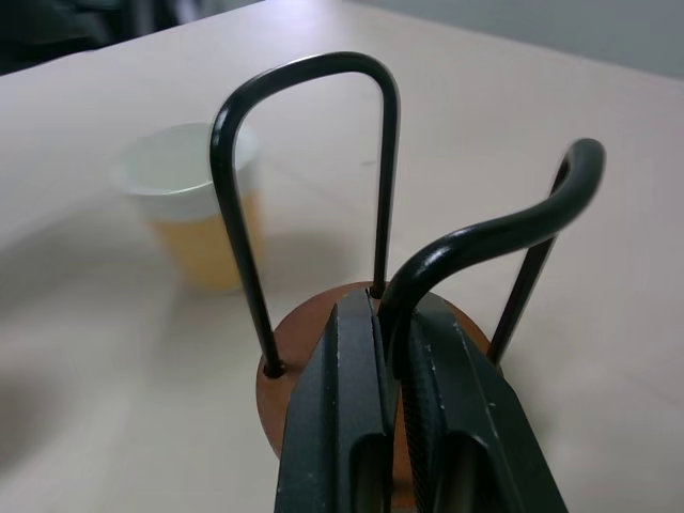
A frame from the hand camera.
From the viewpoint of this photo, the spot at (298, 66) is 9 centimetres away.
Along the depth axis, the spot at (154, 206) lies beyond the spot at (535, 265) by 10 centimetres.
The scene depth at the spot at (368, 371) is 7 centimetres.
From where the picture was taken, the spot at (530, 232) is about 7 centimetres away.
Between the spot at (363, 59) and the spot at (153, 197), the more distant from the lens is the spot at (153, 197).
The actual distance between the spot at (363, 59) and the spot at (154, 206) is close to 15 centimetres.
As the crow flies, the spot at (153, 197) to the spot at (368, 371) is 18 centimetres.
